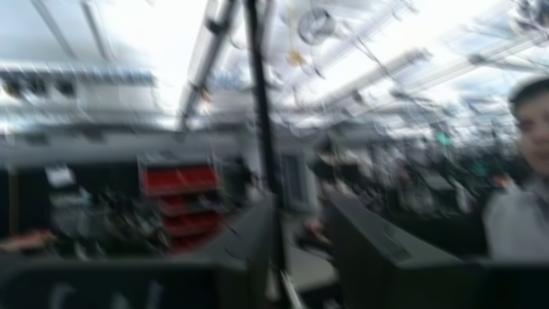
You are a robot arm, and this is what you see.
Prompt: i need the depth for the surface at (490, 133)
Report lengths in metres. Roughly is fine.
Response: Approximately 5.2 m.

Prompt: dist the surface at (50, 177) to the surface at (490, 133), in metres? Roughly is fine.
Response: Approximately 7.4 m.

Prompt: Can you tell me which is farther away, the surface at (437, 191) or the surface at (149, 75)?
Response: The surface at (437, 191).

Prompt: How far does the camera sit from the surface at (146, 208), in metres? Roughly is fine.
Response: Approximately 3.6 m.

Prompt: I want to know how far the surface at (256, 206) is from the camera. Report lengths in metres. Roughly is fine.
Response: Approximately 0.1 m.

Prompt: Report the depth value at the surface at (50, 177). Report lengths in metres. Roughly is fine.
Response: Approximately 3.9 m.

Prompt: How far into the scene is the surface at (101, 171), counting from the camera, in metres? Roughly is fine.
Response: Approximately 4.2 m.

